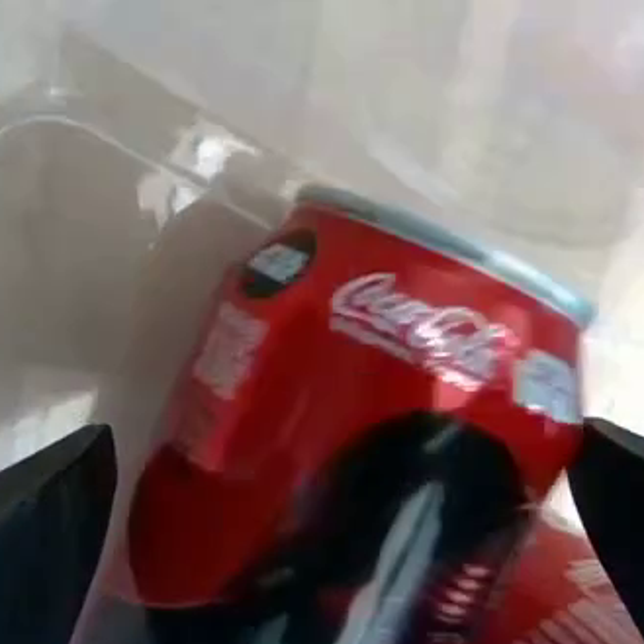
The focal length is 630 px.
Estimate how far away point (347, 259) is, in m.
0.087
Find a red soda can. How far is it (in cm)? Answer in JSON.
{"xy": [353, 468], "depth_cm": 8.2}
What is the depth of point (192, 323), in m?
0.139
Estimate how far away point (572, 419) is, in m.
0.089
